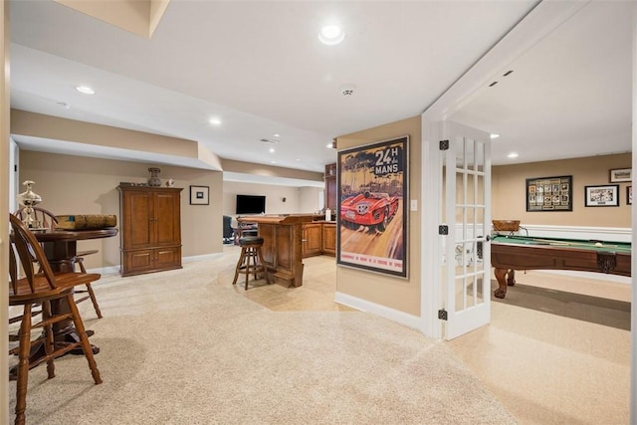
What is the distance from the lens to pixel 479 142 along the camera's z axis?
265 cm

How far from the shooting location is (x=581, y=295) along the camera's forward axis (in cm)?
364

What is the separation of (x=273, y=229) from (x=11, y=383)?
9.59 feet

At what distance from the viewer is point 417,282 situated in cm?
258

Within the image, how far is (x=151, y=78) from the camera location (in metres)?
1.92

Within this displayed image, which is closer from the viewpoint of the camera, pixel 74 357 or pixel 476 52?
pixel 476 52

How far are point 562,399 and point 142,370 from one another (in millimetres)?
2786

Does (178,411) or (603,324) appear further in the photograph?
(603,324)

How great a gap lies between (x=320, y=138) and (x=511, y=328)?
11.8ft

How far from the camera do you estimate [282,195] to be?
11461 millimetres

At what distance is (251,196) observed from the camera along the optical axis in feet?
33.4

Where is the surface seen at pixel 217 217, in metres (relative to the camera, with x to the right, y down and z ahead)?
(-2.39, 0.12, 6.27)

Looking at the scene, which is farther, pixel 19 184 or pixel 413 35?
pixel 19 184

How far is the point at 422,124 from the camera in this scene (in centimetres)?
245

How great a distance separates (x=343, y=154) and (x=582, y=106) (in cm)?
239

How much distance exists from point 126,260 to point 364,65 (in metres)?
4.86

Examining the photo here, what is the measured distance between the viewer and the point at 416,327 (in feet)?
8.43

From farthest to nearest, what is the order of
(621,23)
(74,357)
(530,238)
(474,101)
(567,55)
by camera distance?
(530,238) > (474,101) > (74,357) > (567,55) > (621,23)

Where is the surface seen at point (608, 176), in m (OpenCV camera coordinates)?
(5.07, -0.63, 4.64)

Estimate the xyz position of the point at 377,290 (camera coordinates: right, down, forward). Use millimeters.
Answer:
(649, 851, 2908)

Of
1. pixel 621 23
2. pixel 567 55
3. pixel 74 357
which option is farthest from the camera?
pixel 74 357

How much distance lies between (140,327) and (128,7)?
8.51 ft

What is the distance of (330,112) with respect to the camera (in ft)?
8.31
